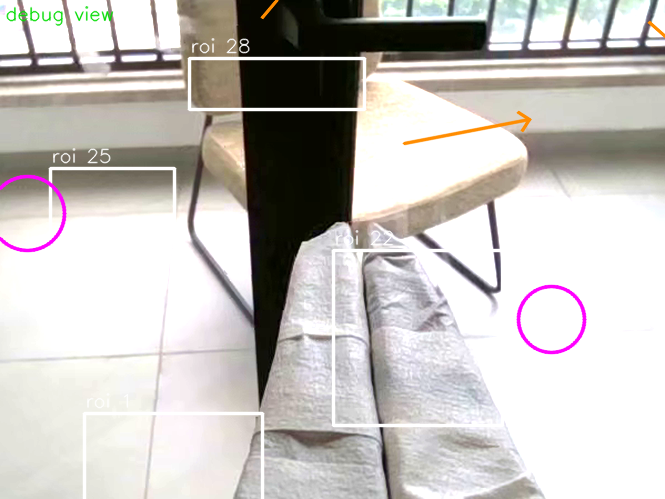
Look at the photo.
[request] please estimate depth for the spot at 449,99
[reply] 2.38 metres
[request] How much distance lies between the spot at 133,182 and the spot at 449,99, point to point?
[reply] 1.05 metres
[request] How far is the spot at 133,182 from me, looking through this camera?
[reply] 2.31 metres
